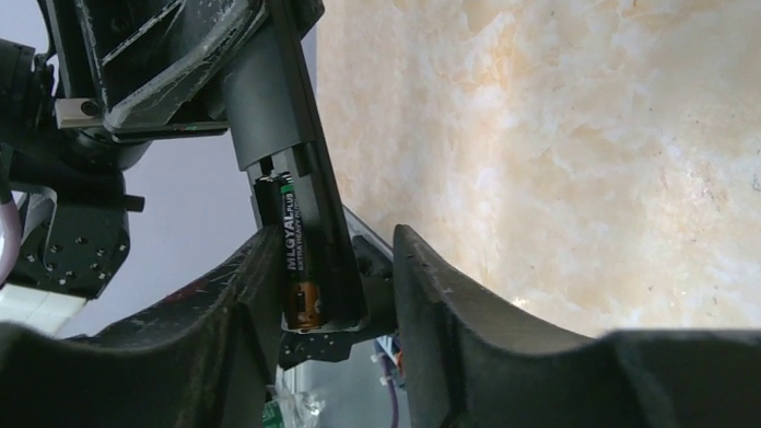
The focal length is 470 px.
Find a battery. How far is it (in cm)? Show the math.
Position in the image: (303, 291)
Opposite edges: (282, 177), (307, 331)
Size in pixels = √((307 − 282)² + (331 − 177)²) = 156 px
True size ≈ 4.6 cm
Distance = focal length × true size / size in pixels = 470 × 4.6 / 156 = 13.9 cm
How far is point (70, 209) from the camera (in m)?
0.265
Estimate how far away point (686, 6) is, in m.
0.217
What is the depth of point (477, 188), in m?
0.369
